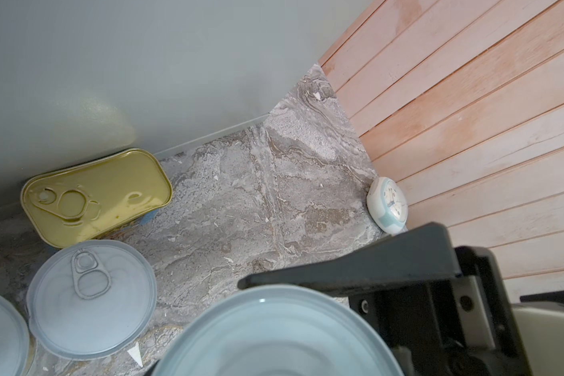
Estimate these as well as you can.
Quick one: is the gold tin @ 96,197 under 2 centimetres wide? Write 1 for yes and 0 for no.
0
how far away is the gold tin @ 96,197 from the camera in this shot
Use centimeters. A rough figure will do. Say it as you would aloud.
twenty-one centimetres
